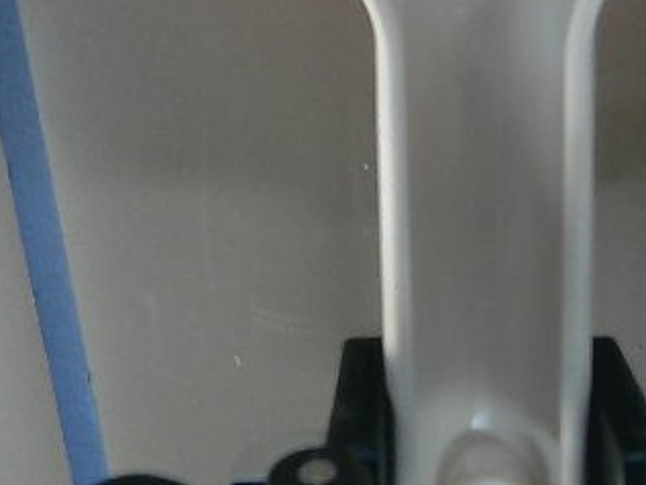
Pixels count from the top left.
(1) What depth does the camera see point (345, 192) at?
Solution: About 21.0 cm
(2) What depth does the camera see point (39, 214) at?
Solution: About 22.3 cm
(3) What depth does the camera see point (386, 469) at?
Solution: About 14.4 cm
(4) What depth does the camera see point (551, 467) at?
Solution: About 15.2 cm
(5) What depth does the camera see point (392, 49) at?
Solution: About 14.4 cm
